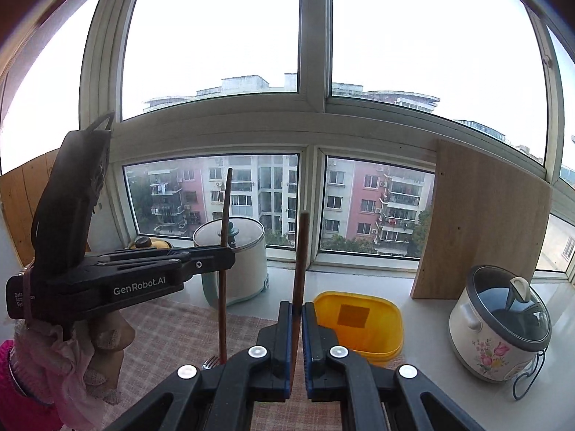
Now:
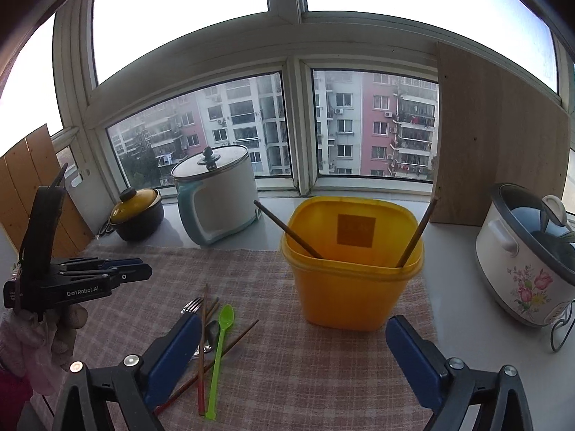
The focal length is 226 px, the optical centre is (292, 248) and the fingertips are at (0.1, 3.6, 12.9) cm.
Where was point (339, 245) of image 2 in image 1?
[338, 325]
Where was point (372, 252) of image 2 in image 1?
[364, 331]
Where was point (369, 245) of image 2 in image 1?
[362, 327]
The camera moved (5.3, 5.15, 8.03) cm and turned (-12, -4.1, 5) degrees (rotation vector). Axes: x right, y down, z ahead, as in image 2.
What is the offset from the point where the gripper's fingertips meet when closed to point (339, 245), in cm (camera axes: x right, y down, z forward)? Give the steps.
Match in image 1: (338, 325)
Lens distortion: too large to triangulate
Depth by eye ≈ 31.3 cm
Right of the camera = (x − centre x) × depth ÷ focal length = (339 − 292) × 31.3 ÷ 226 = 6.5 cm
Down from the camera = (y − centre y) × depth ÷ focal length = (245 − 248) × 31.3 ÷ 226 = -0.4 cm
From the fingertips = (right, down, depth) − fingertips = (6.5, -0.4, 31.3) − (0.1, 3.6, 12.9) = (6.4, -4.0, 18.4) cm
Would closing now pinch that exact spot? no
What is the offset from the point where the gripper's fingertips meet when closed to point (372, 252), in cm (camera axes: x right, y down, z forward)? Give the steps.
Match in image 1: (364, 331)
Lens distortion: too large to triangulate
Depth by eye ≈ 30.4 cm
Right of the camera ≈ 11.3 cm
Down from the camera ≈ 0.6 cm
From the fingertips = (right, down, depth) − fingertips = (11.3, 0.6, 30.4) − (0.1, 3.6, 12.9) = (11.2, -3.0, 17.5) cm
Would closing now pinch that exact spot? no
